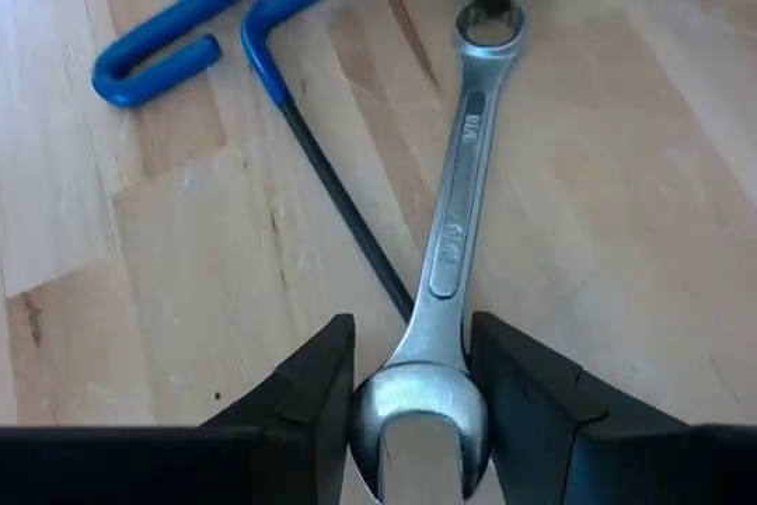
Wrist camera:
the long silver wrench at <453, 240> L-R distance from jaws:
Right 1.0 cm.
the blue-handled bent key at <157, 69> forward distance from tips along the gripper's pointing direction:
6.9 cm.
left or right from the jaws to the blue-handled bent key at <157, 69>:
Left.
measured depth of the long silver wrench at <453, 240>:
12.0 cm.
